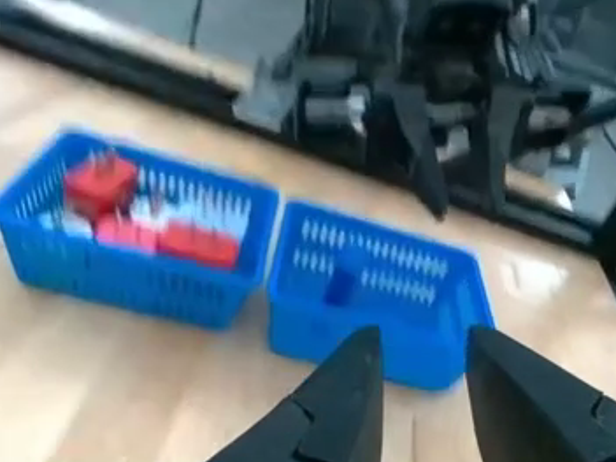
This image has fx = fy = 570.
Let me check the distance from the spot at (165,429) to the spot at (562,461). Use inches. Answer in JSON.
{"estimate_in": 10.9}
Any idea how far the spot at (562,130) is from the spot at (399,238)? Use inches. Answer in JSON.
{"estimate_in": 5.5}
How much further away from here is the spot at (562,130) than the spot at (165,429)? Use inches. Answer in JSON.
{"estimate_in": 2.4}
